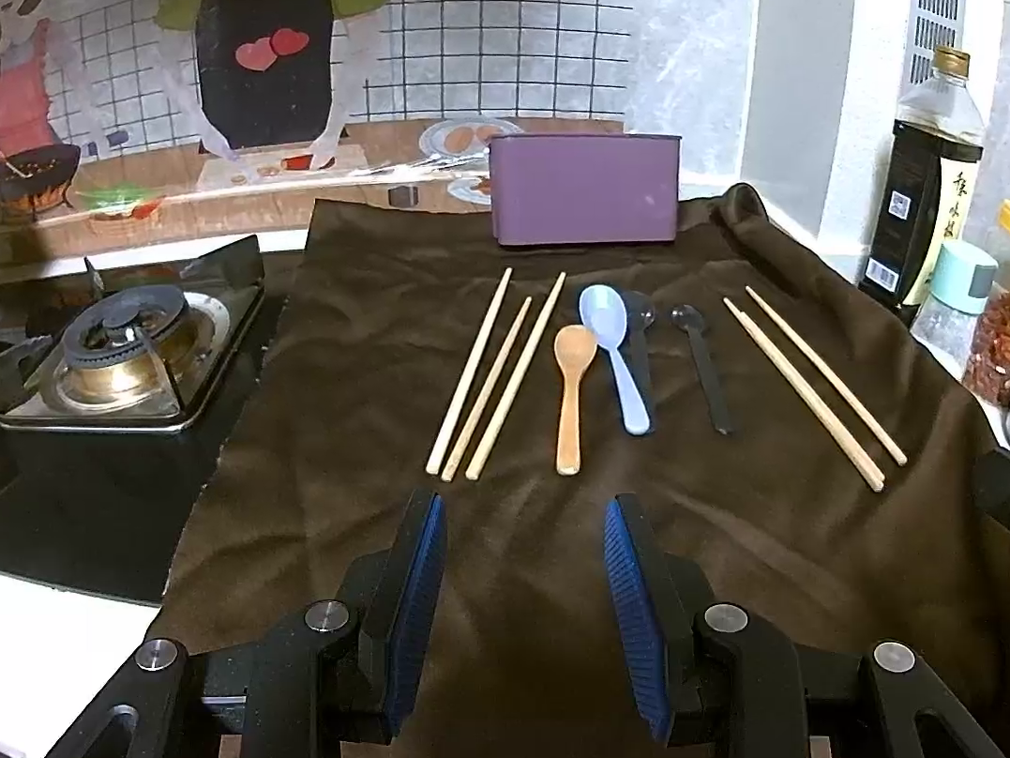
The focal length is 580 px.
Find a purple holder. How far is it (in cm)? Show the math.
Pixel: (564, 189)
Endpoints: (583, 134), (587, 242)
Size in the image = √((587 − 583)² + (242 − 134)²) = 108 px
Actual size ≈ 10.4 cm
Distance = focal length × actual size ÷ size in the image = 580 × 10.4 ÷ 108 = 55.9 cm
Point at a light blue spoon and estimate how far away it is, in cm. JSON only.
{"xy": [605, 316], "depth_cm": 43.0}
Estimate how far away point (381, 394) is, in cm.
36.4
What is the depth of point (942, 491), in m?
0.274
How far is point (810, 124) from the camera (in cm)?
47.5
